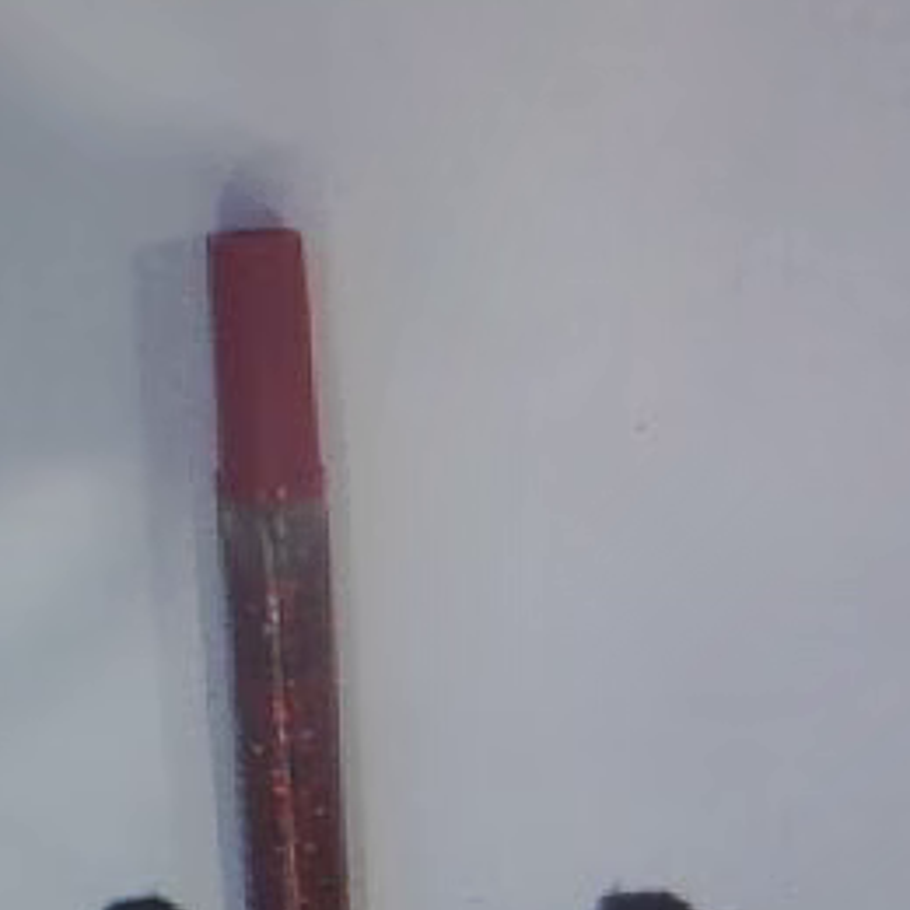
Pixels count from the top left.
- Measure the width of the red cap from the image.
- 1.1cm
- distance from camera to the red cap?
- 21.1cm
